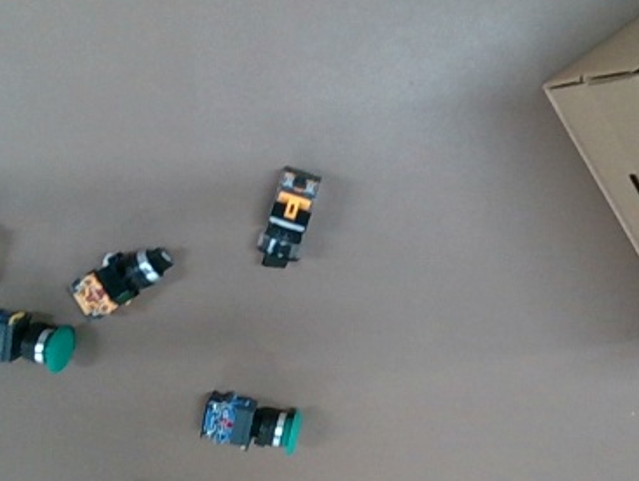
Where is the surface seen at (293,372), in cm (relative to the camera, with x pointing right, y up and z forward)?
(-2.2, -11.1, 56.2)

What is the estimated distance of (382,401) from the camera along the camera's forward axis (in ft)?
1.851

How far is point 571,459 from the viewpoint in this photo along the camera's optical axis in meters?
0.569

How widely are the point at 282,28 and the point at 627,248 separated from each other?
32.2cm

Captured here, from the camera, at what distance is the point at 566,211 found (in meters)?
0.535

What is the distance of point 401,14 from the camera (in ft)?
1.691

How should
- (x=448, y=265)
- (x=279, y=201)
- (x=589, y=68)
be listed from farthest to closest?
(x=448, y=265)
(x=279, y=201)
(x=589, y=68)

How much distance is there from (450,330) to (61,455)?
35.3 centimetres

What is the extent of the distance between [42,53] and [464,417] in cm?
44.2

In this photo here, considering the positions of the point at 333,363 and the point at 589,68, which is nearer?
the point at 589,68

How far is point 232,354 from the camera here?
561 millimetres

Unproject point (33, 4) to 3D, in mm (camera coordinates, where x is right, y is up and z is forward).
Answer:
(-209, 172, 522)

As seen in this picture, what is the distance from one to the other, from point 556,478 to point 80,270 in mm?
444

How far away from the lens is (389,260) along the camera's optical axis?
545 mm

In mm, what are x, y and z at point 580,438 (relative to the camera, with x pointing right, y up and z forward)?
(229, -173, 565)

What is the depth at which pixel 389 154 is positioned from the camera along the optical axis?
20.94 inches

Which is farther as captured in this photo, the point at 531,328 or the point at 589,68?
the point at 531,328

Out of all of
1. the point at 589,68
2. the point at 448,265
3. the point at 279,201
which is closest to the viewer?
the point at 589,68

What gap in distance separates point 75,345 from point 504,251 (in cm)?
36.1

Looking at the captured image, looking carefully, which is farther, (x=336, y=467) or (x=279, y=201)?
(x=336, y=467)

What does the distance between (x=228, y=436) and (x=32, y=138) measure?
0.279m

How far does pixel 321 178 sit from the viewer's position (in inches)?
21.08

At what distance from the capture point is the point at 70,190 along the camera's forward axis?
21.37 inches
